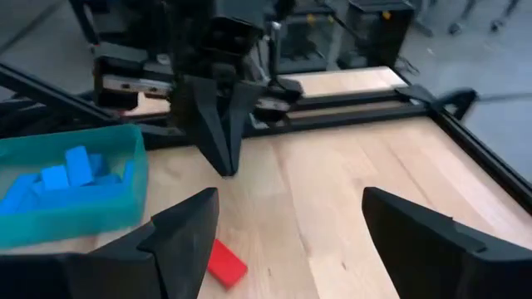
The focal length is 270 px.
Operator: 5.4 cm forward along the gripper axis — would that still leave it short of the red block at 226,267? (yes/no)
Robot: yes
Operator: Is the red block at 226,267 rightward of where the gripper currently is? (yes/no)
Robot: no
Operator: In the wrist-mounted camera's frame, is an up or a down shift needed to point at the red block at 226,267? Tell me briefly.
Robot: The gripper should go down.
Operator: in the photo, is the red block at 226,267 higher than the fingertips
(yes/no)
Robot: No.
